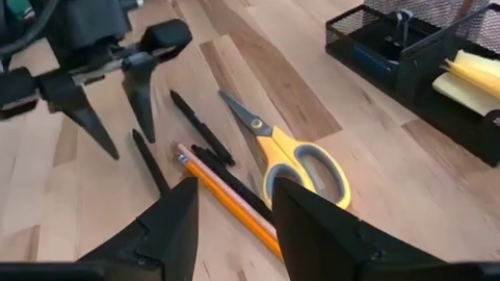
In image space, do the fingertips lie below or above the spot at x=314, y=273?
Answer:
In the camera image, the fingertips are above the spot at x=314, y=273.
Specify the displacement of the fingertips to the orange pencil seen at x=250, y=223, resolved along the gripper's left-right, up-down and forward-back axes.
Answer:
It's 2.2 centimetres to the right, 10.5 centimetres down and 13.0 centimetres forward.
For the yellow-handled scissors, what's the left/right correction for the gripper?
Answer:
Should be 5.8 centimetres to the right.
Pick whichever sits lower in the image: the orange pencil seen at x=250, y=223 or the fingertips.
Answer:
In the image, the orange pencil seen at x=250, y=223 appears lower than the fingertips.
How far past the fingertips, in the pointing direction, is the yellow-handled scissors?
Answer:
Roughly 17.7 centimetres.
